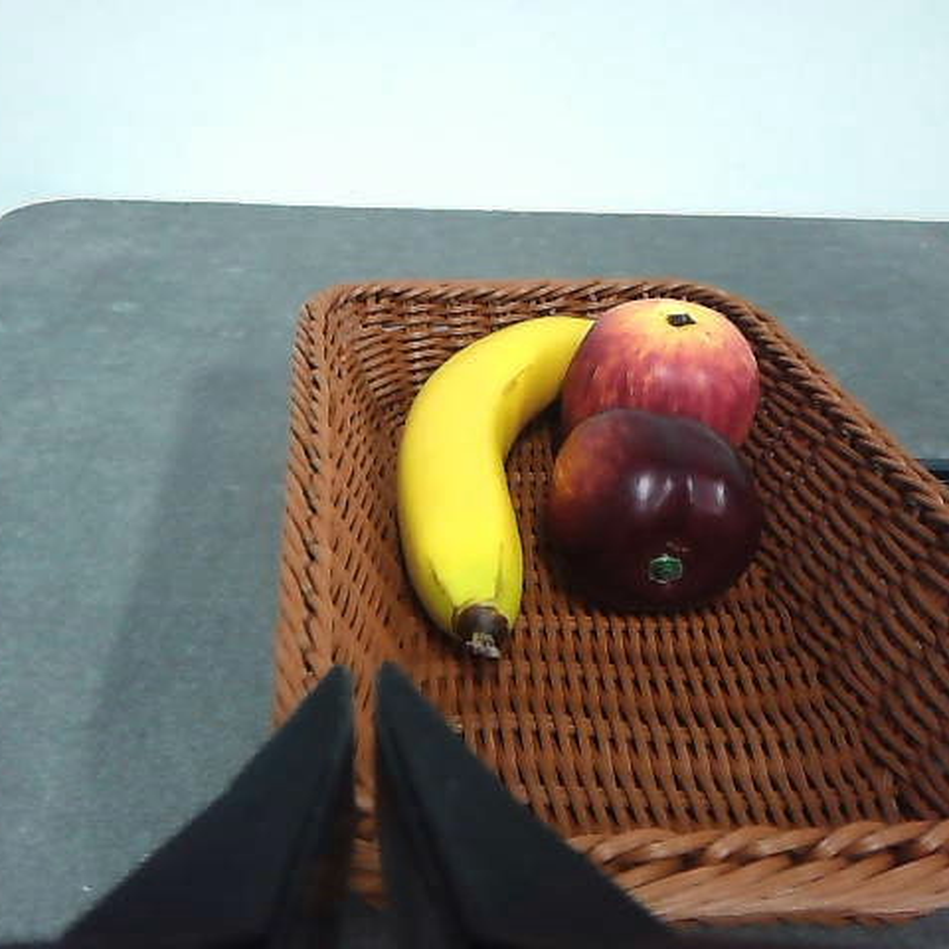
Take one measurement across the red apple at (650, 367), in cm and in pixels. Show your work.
True span: about 6.6 cm
Opposite edges: (572, 360), (759, 378)
Apparent span = sqrt((759 - 572)^2 + (378 - 360)^2) = 188 px
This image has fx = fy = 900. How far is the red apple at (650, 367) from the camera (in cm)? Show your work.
Depth = focal length * true span / apparent span = 900 * 6.6 / 188 = 31.6 cm
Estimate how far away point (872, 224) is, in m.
0.713
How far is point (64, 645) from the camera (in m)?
0.289
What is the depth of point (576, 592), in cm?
30.5
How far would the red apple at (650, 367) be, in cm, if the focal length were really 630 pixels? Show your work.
Depth = focal length * true span / apparent span = 630 * 6.6 / 188 = 22.1 cm
